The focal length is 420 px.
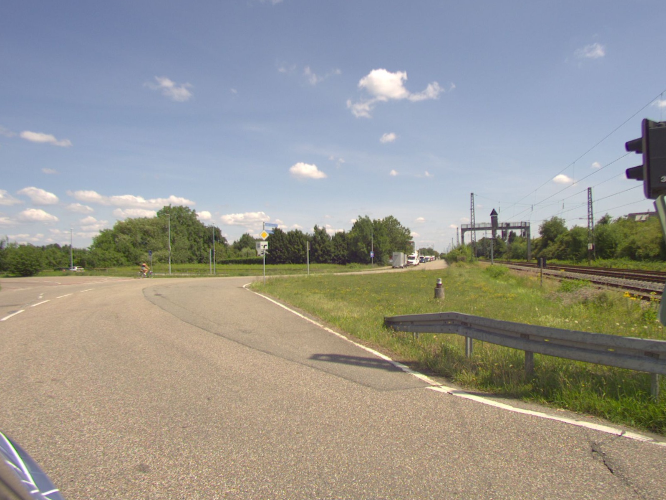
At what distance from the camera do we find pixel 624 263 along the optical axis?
49.3 metres

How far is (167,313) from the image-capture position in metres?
12.2

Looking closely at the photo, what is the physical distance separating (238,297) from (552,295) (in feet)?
43.0

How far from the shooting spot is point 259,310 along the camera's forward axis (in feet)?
41.9

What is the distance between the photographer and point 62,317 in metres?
12.4

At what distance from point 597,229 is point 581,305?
62804mm

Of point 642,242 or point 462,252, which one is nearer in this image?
point 642,242

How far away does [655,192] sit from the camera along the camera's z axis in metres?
4.03

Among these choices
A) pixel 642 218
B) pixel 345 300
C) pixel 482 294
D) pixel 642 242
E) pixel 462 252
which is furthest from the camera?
pixel 642 218

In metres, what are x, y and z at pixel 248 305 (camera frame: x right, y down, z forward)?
(-2.92, 1.84, 14.47)

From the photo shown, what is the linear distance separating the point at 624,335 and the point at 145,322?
10605 mm

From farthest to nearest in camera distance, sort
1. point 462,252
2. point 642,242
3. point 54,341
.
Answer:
point 462,252
point 642,242
point 54,341

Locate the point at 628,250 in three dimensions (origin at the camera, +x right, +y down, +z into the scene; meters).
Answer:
(38.43, 0.00, 52.94)

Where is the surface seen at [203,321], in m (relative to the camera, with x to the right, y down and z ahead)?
(-3.28, 1.76, 10.71)

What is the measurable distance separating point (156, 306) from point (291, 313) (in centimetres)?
565

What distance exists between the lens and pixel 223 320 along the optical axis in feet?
35.3

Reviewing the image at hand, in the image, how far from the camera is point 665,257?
44.1m

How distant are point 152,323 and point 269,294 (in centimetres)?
815

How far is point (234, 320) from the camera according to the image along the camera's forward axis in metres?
10.8

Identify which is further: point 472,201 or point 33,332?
point 472,201

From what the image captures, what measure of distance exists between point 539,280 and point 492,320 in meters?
12.8

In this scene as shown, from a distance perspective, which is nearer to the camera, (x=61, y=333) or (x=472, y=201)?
(x=61, y=333)

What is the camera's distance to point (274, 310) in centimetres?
1283
